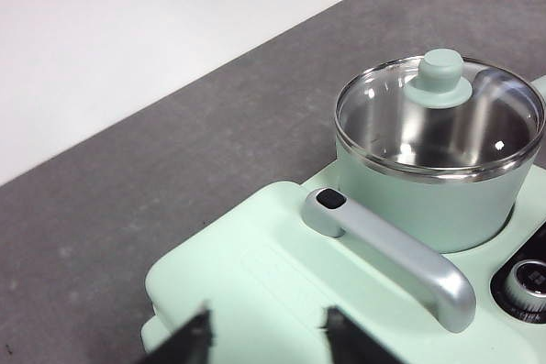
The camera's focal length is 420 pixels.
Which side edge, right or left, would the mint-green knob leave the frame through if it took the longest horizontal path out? Left
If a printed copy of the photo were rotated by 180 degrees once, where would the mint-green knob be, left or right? Left
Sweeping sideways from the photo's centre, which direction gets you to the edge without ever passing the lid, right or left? Left
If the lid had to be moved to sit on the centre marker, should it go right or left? Left
